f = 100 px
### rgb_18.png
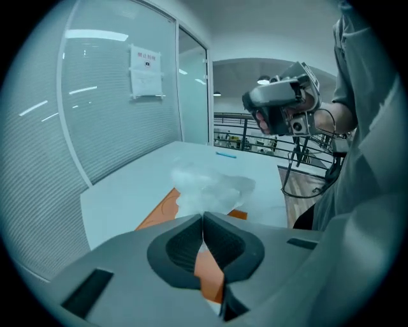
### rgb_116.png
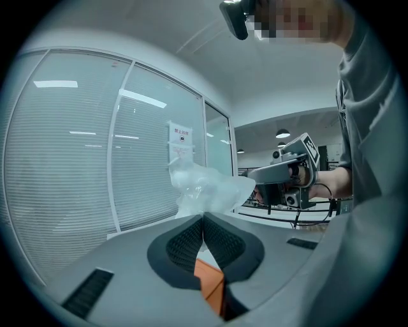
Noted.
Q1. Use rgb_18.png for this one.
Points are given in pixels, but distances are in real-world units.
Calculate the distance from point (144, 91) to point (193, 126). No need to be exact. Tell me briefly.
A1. The distance from point (144, 91) to point (193, 126) is 92 cm.

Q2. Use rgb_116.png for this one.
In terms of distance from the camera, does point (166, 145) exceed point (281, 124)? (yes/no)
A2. No

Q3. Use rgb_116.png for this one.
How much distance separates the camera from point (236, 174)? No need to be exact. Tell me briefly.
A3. From the lens, point (236, 174) is about 206 cm away.

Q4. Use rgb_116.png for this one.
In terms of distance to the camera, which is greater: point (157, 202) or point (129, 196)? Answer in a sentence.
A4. Of the two, point (157, 202) and point (129, 196), the farther is point (157, 202).

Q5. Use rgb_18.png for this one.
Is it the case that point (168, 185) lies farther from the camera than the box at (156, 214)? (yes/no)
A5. Yes

